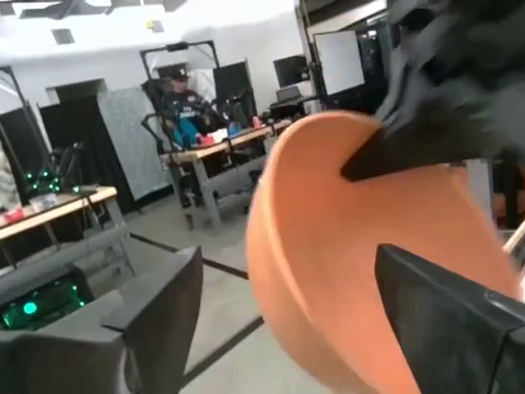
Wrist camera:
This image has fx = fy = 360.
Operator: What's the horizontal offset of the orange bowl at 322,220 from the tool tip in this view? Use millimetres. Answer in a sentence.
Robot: Seen from the wrist camera, the orange bowl at 322,220 is offset from the fingertips by 29 millimetres to the right.
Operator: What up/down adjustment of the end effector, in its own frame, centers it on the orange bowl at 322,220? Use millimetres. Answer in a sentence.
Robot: The gripper's vertical error to the orange bowl at 322,220, expressed in its own frame, is 28 millimetres down.
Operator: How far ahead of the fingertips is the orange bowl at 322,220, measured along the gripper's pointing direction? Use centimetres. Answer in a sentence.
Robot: Depth-wise, along the approach, the orange bowl at 322,220 lies in front of the fingers by 9.9 centimetres.
